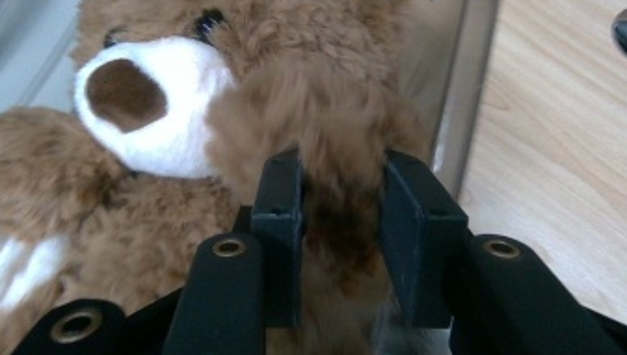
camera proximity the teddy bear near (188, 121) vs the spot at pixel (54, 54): The teddy bear near (188, 121)
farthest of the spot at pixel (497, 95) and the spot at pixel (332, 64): The spot at pixel (497, 95)
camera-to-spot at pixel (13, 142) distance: 114 millimetres
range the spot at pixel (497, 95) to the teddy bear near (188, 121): 215 millimetres
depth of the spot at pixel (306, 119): 103 millimetres
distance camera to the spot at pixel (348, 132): 103 millimetres
